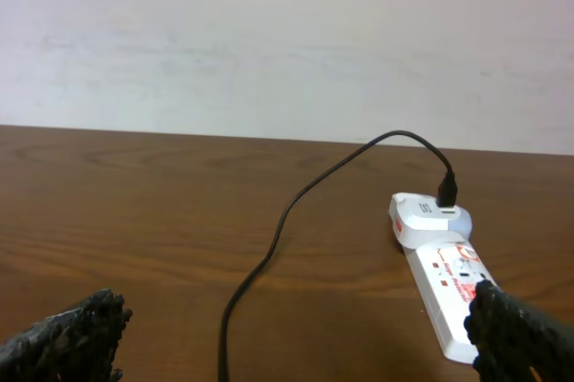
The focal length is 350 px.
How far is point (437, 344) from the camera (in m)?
0.276
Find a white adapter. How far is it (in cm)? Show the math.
Location: (433, 228)
Edge pixels: (418, 284), (479, 259)
Span in pixels = √((479 − 418)² + (284 − 259)²) = 66 px
Real span ≈ 6.3 cm
Depth = focal length × real span ÷ span in pixels = 350 × 6.3 ÷ 66 = 33.4 cm
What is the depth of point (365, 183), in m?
0.494
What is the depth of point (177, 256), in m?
0.354
